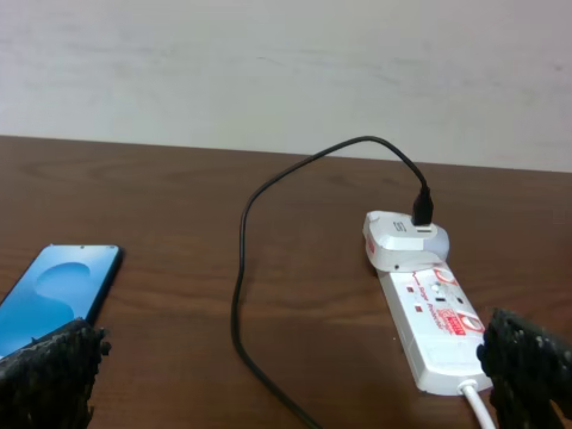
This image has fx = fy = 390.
In camera coordinates, the point at 380,262 has a depth of 0.341 metres.
From the viewpoint of this photo, the point at 87,41 is 0.521 metres away.
Along the camera's viewing axis, the point at 467,44 is 0.533 metres out.
The point at 196,163 lies at roughly 0.559 metres from the camera.
The camera sees the point at 45,150 at a depth of 0.558 metres.
The depth of the point at 414,142 is 0.604 metres.
The point at 134,66 appears at a camera distance of 0.539 metres.
